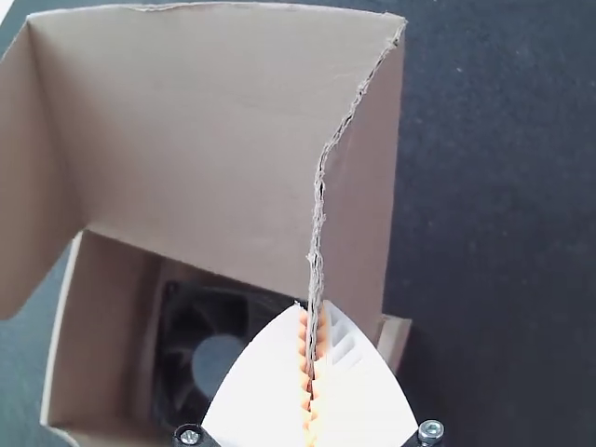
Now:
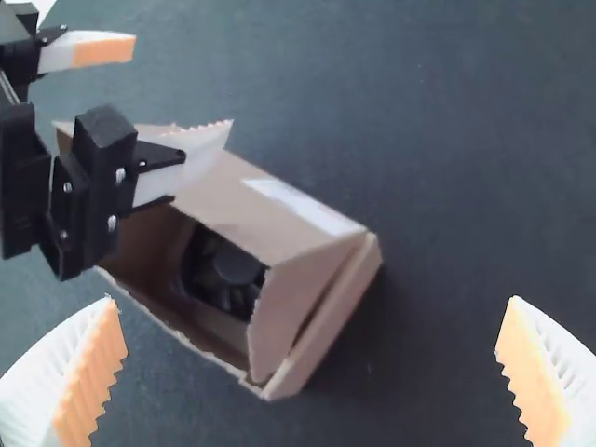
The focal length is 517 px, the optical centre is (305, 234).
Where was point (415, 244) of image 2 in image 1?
[465, 326]
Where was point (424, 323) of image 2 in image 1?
[474, 430]
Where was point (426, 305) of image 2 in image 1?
[478, 408]
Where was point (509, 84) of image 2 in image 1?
[581, 85]
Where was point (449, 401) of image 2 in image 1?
out of view
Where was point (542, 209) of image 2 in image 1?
out of view
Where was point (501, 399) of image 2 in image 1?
out of view
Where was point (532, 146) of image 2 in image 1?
out of view
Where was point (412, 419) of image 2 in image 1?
out of view
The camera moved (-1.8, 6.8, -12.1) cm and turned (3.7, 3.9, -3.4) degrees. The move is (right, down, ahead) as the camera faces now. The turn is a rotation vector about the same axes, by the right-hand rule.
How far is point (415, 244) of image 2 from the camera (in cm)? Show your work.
Same point in image 1: (465, 326)
Lens distortion: too large to triangulate
Estimated depth ≈ 40.3 cm
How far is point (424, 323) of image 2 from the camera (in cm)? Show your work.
Same point in image 1: (474, 430)
Lens distortion: too large to triangulate
Estimated depth ≈ 38.4 cm
